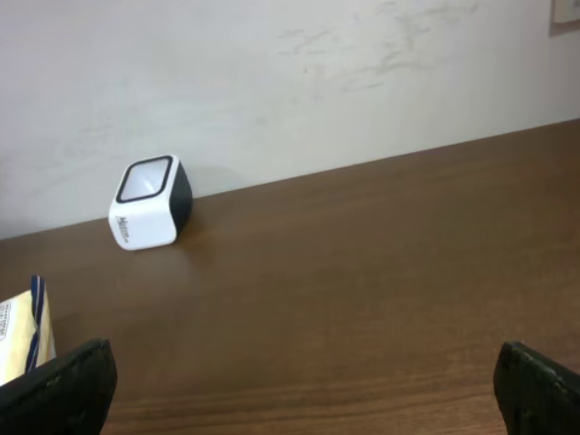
(1) does the spot at pixel column 376, row 102 exceed 45 in in distance from the camera
A. Yes B. No
Solution: B.
(2) Estimate how far the spot at pixel column 13, row 69 lies from the spot at pixel column 502, row 172 in the physical scene.
A. 27 in B. 42 in C. 18 in
Solution: A.
(3) Which one is more distant from the lens: the spot at pixel column 502, row 172 or the spot at pixel column 5, row 204?
A. the spot at pixel column 502, row 172 B. the spot at pixel column 5, row 204
Solution: B.
